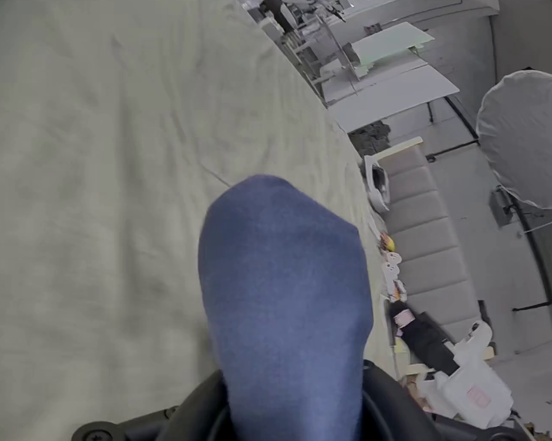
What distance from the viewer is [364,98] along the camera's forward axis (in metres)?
3.002

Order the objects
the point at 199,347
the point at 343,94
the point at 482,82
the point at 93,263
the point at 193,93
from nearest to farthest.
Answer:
the point at 93,263, the point at 199,347, the point at 193,93, the point at 343,94, the point at 482,82

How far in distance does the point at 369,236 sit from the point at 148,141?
2.640ft

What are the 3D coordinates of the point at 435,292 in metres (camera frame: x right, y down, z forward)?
(0.684, 0.302, 0.858)

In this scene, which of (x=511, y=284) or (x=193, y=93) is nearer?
(x=193, y=93)

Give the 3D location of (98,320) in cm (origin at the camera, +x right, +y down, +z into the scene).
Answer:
(-12.9, 6.6, 13.4)

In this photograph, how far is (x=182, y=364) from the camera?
6.74 inches

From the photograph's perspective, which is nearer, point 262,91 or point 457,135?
point 262,91

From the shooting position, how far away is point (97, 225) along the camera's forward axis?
0.527ft

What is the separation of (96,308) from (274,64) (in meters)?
0.787

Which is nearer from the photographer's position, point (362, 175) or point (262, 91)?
point (262, 91)

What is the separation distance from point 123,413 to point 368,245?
823 mm

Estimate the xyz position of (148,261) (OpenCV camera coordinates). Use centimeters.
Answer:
(-10.9, 3.2, 18.8)

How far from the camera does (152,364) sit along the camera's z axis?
5.95 inches

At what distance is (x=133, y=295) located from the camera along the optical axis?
0.165 meters

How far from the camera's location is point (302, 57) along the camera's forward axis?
12.360ft

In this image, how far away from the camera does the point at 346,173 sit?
890 mm

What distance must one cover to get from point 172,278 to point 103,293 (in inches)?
2.56

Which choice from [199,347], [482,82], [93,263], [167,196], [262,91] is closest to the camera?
[93,263]

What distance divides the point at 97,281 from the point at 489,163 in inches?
71.06

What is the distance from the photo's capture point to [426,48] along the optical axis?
179.52 inches

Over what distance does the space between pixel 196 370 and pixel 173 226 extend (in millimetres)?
134

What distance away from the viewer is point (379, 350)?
587 mm
